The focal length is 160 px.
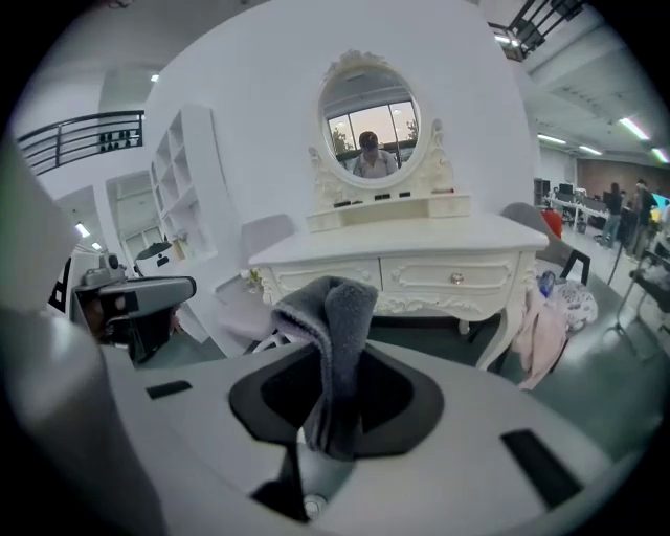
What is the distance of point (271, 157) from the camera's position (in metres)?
0.770

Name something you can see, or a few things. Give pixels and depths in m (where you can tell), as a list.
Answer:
- oval mirror (369, 131)
- dressing table (402, 255): 0.392 m
- cloth (332, 340): 0.085 m

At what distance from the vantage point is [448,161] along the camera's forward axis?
1.699ft

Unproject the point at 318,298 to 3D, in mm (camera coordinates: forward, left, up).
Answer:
(99, 13, -22)

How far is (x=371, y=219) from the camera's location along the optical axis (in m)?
0.667

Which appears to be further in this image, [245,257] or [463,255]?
[245,257]

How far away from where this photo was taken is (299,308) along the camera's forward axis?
0.090 meters

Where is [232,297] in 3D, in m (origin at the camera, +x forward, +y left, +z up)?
(0.990, 0.758, -0.240)

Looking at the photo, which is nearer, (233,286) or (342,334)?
(342,334)

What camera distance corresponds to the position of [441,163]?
1.749 feet

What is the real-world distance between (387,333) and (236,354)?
3.708 feet

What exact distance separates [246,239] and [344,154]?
2.949 feet

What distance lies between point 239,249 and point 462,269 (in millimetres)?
1300

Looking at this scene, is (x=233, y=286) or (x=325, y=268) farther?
(x=233, y=286)

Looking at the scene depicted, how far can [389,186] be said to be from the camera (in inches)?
25.53

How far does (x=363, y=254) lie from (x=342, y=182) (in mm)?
467

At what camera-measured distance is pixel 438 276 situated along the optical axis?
0.379 meters

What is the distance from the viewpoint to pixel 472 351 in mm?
700
